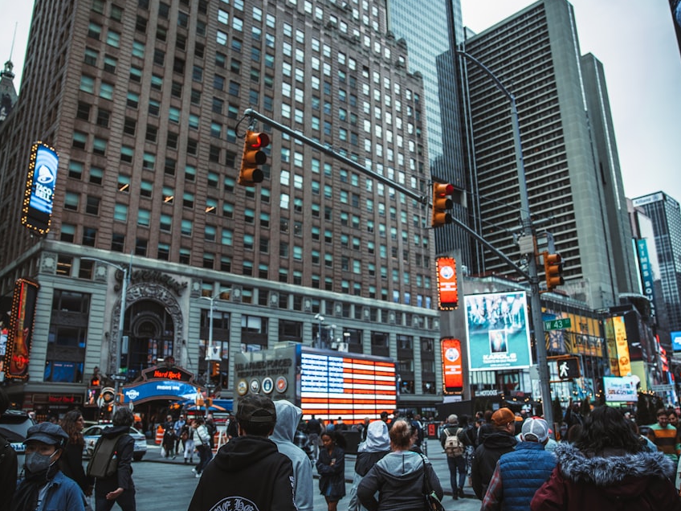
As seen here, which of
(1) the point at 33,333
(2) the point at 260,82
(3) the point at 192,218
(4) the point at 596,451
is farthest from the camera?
(2) the point at 260,82

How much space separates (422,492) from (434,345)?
7251 centimetres

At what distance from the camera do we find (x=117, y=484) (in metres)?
8.08

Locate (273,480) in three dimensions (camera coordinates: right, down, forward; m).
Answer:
(-0.46, 1.53, 3.70)

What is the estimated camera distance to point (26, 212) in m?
41.5

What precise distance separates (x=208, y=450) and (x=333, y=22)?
242ft

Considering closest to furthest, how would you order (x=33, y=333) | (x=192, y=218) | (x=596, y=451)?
(x=596, y=451)
(x=33, y=333)
(x=192, y=218)

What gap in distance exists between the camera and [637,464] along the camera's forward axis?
3.51 m

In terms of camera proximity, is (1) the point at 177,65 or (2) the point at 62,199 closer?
(2) the point at 62,199

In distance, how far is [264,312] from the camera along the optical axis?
59.0 metres

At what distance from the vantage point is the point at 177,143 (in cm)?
5730

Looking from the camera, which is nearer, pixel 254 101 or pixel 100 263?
pixel 100 263

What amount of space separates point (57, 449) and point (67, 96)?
5316 centimetres

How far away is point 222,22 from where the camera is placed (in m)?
65.1

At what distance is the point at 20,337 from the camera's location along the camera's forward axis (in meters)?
42.2

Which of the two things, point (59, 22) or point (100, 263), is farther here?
point (59, 22)

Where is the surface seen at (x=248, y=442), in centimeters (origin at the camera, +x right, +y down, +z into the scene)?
(-64, 131, 381)

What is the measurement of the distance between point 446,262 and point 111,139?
111ft

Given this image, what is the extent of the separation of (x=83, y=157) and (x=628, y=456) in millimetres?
54354

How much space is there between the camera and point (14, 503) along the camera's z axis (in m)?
5.08

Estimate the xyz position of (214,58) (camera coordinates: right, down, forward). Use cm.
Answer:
(-1450, -2276, 6288)

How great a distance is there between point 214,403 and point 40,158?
24.5 m

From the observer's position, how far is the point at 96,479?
8.31m
